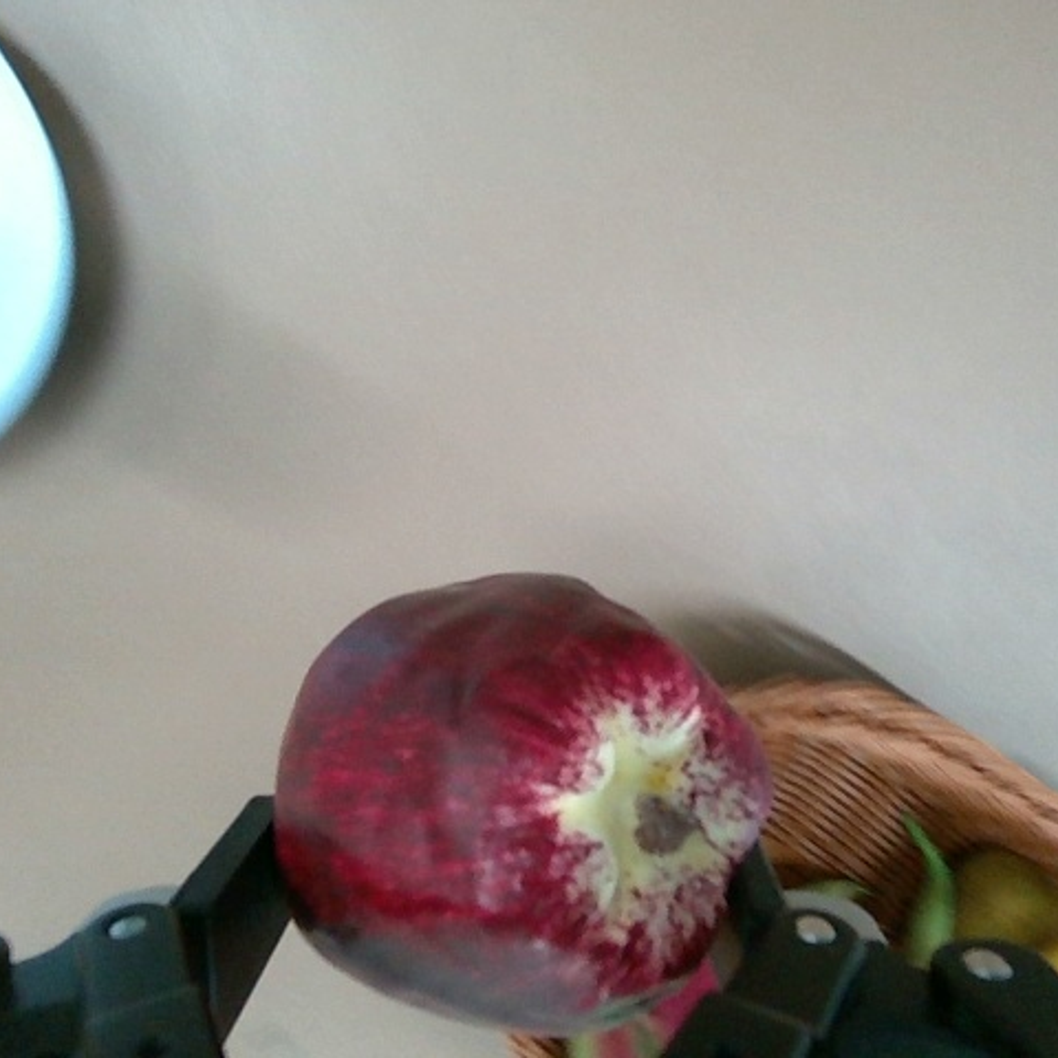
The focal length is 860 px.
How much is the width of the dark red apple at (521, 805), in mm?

75 mm.

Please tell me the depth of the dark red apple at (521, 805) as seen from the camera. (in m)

0.114 m.

